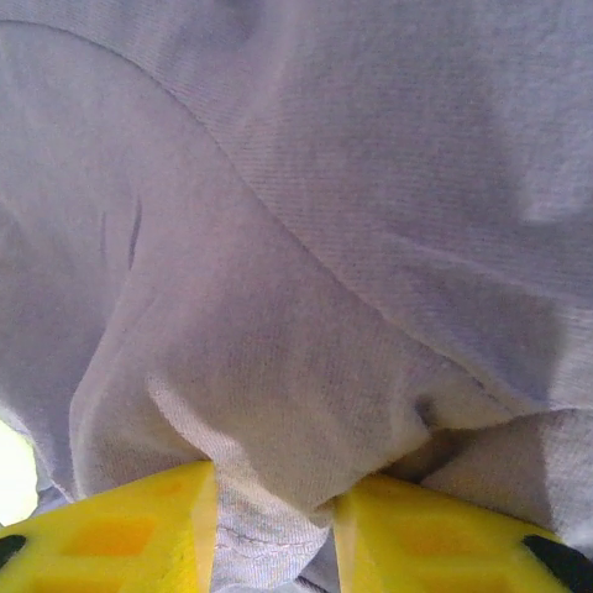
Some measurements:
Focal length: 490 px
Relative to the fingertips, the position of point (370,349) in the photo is higher.
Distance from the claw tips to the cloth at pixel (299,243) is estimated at 50 mm.
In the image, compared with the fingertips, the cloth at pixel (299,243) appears higher.
